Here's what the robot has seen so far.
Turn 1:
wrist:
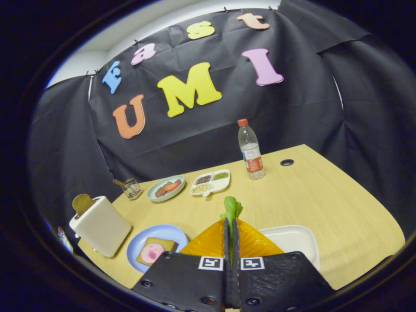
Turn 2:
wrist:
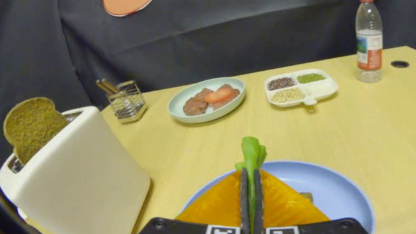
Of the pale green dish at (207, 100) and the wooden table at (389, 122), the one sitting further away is the pale green dish.
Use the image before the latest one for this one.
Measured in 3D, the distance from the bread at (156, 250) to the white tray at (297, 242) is 29 centimetres.
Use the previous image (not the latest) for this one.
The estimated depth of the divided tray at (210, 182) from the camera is 54 centimetres.
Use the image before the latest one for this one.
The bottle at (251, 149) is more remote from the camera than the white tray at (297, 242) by 28 centimetres.
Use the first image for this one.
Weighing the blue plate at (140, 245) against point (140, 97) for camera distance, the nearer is the blue plate at (140, 245).
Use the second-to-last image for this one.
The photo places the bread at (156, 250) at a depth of 22 centimetres.
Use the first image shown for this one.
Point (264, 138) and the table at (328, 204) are 61 centimetres apart.
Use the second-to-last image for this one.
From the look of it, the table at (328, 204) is 21 centimetres from the camera.
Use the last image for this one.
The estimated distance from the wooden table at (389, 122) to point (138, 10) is 92 centimetres.
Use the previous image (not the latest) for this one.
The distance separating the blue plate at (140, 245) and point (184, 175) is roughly 52 centimetres.
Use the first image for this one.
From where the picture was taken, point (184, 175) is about 76 centimetres away.
